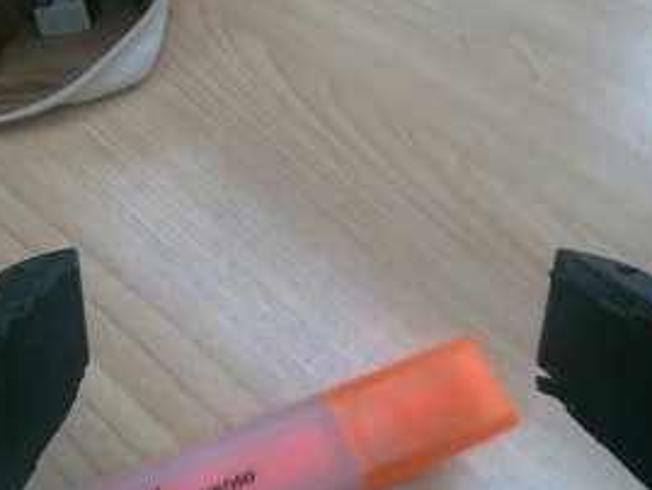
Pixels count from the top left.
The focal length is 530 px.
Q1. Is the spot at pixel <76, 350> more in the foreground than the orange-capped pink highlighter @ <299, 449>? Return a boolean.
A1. True

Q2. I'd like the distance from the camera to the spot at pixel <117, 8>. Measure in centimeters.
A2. 18.5 centimeters.

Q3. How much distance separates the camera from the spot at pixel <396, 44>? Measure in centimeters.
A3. 20.4 centimeters.

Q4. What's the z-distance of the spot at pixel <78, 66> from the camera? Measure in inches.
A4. 6.9 inches.

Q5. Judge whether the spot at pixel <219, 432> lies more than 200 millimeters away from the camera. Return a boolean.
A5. False

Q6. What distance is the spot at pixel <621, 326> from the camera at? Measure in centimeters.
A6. 8.0 centimeters.

